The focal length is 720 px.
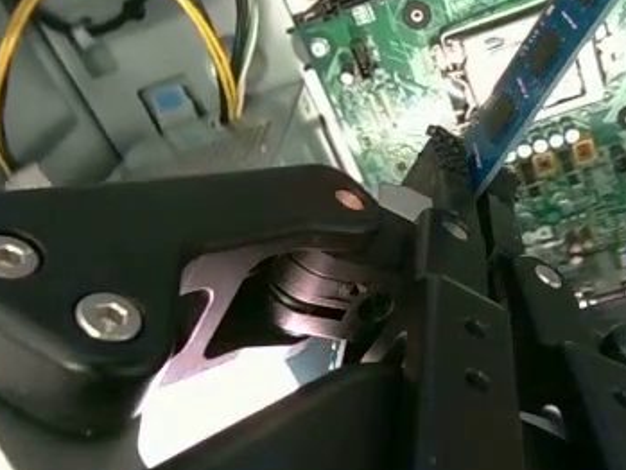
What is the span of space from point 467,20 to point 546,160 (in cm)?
7.2

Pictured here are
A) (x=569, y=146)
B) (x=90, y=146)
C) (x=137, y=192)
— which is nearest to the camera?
(x=137, y=192)

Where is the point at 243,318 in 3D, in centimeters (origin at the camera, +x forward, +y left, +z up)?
(11.0, 1.0, -1.3)

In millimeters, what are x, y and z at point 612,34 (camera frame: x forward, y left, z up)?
(282, -124, 83)

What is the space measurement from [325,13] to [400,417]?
0.242 metres

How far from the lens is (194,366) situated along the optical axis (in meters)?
0.101

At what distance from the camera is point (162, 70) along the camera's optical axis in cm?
33.0

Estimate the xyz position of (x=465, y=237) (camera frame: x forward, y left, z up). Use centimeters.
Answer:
(12.3, -2.7, 0.0)

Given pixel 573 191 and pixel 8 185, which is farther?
pixel 573 191

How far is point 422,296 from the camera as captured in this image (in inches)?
3.74

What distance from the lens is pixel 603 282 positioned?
34.3 centimetres

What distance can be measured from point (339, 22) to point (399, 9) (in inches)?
0.99

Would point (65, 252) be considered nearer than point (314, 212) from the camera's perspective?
Yes

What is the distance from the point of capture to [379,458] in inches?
2.94

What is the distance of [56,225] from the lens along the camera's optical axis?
83mm

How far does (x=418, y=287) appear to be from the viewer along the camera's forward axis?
98mm

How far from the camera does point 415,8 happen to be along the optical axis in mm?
289

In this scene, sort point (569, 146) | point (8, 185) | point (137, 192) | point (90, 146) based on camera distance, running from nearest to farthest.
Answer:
point (137, 192)
point (8, 185)
point (569, 146)
point (90, 146)

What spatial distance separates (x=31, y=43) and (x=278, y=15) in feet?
0.349

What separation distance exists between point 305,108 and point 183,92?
0.060 m

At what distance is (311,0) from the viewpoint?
286mm

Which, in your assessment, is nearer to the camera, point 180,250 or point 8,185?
point 180,250
